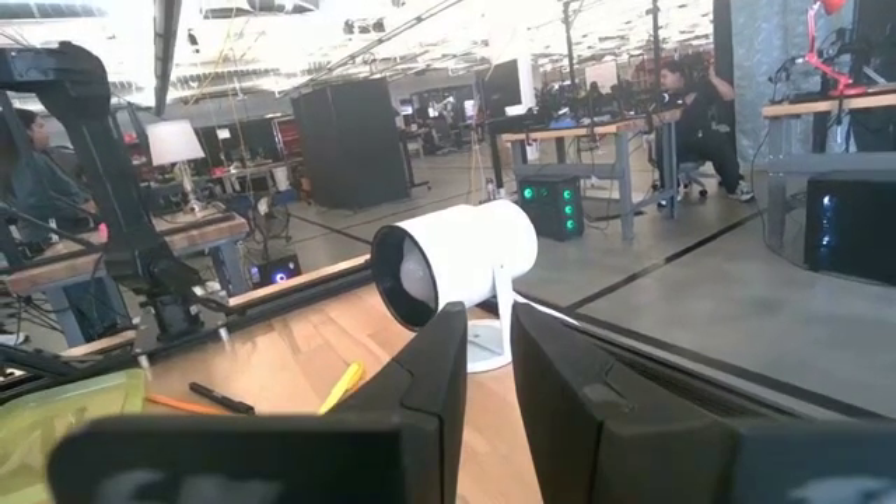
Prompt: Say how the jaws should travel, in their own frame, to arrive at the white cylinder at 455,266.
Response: 0.4 cm to the left, then 10.7 cm down, then 29.0 cm forward.

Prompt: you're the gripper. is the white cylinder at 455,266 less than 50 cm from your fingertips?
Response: Yes.

